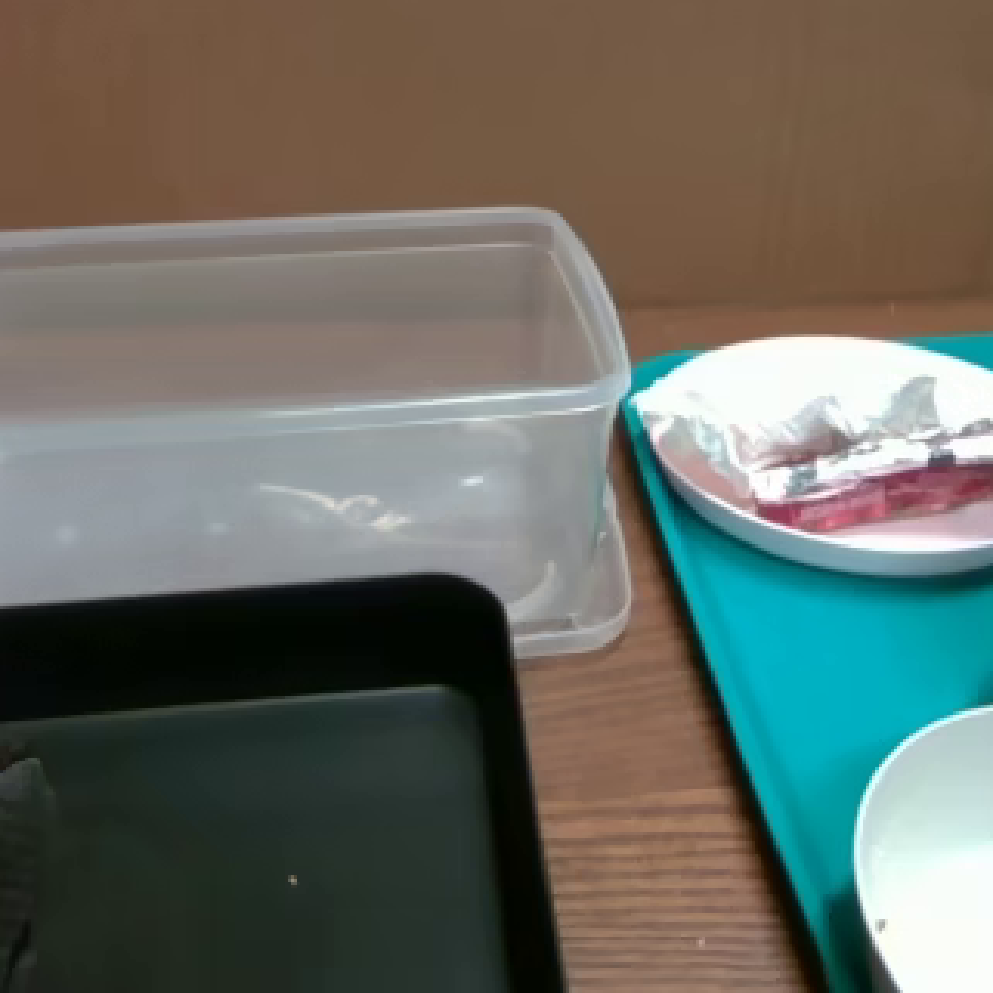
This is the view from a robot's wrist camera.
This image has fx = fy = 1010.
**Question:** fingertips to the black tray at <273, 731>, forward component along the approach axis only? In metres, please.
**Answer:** The black tray at <273, 731>: 0.176 m.

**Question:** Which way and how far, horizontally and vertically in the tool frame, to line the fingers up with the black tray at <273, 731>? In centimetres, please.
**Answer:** The sideways and vertical offset from the gripper's axis to the black tray at <273, 731> is 8.3 cm left and 15.2 cm down.

